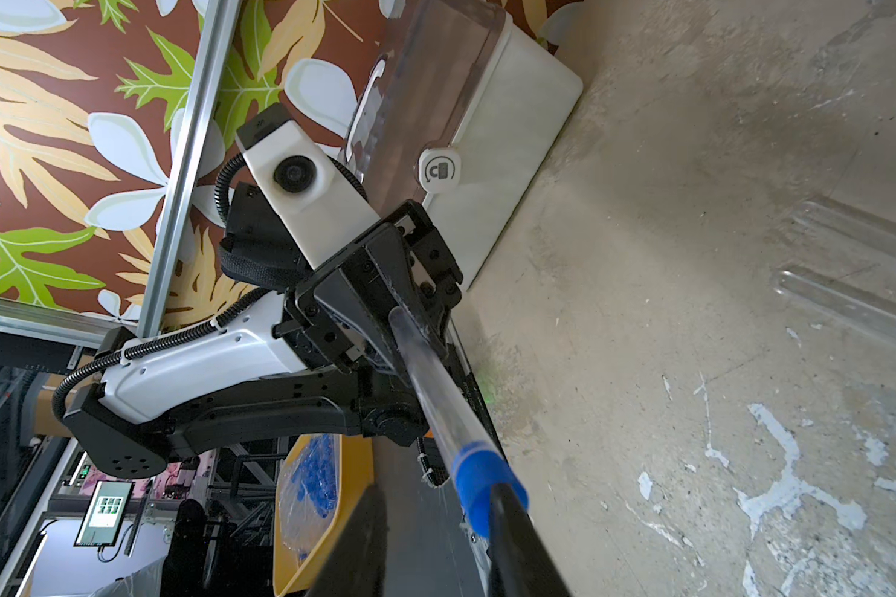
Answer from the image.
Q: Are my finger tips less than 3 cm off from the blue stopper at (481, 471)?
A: yes
